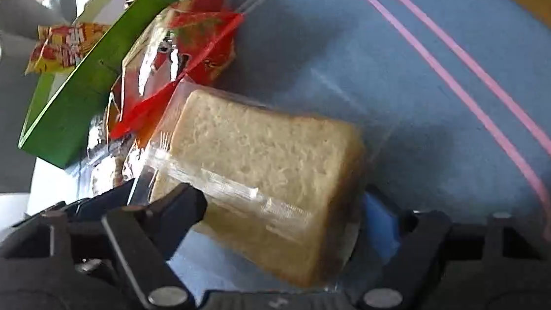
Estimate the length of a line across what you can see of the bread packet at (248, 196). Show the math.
True size ≈ 5.5 cm
Edge pixels: (234, 250), (273, 110)
Size in pixels = √((273 - 234)² + (250 - 110)²) = 145 px
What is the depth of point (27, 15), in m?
0.617
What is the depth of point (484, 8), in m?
0.147
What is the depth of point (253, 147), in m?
0.137
